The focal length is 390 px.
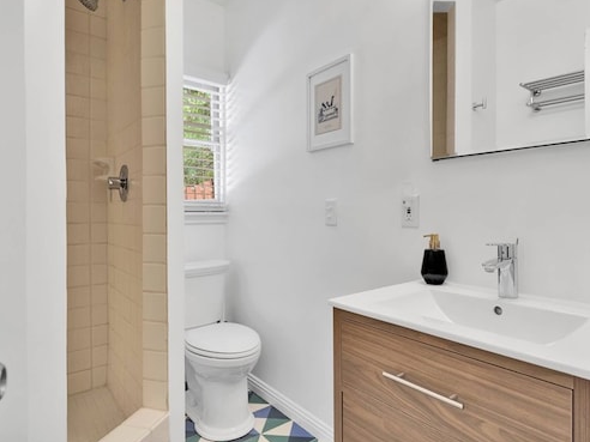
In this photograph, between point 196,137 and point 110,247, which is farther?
point 196,137

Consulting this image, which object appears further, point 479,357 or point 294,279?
point 294,279

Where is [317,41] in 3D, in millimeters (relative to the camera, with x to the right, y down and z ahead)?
(109, -869, 1895)

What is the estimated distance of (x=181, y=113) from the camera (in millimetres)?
1249

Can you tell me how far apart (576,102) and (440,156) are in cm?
42

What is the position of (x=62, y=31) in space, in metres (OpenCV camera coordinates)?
(-0.35, -0.29, 0.61)

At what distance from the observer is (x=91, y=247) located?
1.87 meters

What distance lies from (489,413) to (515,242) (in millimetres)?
574

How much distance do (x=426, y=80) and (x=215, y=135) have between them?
160cm

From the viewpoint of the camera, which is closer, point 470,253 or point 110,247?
point 470,253

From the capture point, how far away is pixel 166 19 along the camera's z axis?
3.89 feet

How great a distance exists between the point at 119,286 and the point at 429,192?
131cm

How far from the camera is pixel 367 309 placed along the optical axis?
103 cm

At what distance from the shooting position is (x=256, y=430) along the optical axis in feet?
6.33

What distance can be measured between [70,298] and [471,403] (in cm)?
172

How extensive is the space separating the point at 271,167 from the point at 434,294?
4.11 feet

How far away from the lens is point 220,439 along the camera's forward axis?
184 centimetres

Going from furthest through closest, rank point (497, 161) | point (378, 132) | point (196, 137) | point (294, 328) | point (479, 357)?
point (196, 137) → point (294, 328) → point (378, 132) → point (497, 161) → point (479, 357)

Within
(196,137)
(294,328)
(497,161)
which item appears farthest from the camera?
(196,137)

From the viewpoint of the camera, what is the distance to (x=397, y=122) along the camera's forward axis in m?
1.51

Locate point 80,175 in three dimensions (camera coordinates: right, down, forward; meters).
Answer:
(-1.00, -0.21, 1.85)

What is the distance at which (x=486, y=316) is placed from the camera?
112 cm

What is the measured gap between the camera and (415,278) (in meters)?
1.45
